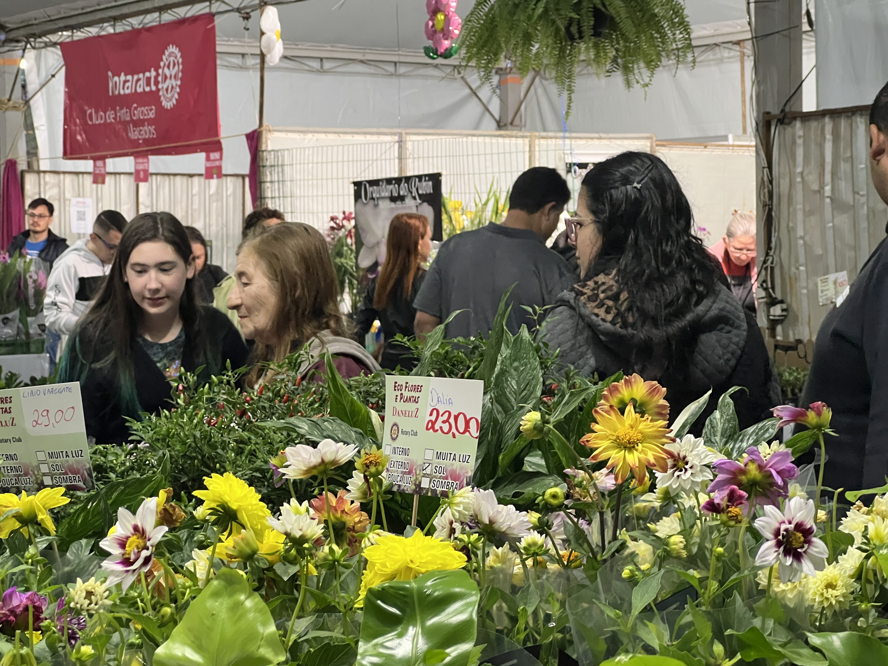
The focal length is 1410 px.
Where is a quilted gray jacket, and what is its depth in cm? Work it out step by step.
Pixel: (708, 356)
Edge pixels: (542, 328), (775, 374)
Size in the image = √((775 − 542)² + (374 − 328)²) = 237 px
Physical size ≈ 58.6 cm
Depth = focal length × physical size ÷ size in the image = 1410 × 58.6 ÷ 237 = 348.6 cm
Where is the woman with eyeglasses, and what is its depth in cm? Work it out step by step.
Pixel: (654, 296)
Edge pixels: (583, 179), (742, 427)
Size in the image = √((742 − 583)² + (427 − 179)²) = 295 px
Physical size ≈ 73.1 cm
Depth = focal length × physical size ÷ size in the image = 1410 × 73.1 ÷ 295 = 349.4 cm
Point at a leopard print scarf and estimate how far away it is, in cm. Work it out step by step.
Pixel: (605, 298)
Edge pixels: (588, 280), (629, 326)
Size in the image = √((629 − 588)² + (326 − 280)²) = 62 px
Physical size ≈ 15.4 cm
Depth = focal length × physical size ÷ size in the image = 1410 × 15.4 ÷ 62 = 350.2 cm
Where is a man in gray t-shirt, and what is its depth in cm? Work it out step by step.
Pixel: (500, 263)
Edge pixels: (424, 334), (569, 190)
Size in the image = √((569 − 424)² + (334 − 190)²) = 204 px
Physical size ≈ 68.9 cm
Depth = focal length × physical size ÷ size in the image = 1410 × 68.9 ÷ 204 = 476.2 cm
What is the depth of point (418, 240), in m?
5.993
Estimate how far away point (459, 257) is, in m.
4.809
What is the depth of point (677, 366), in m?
3.470
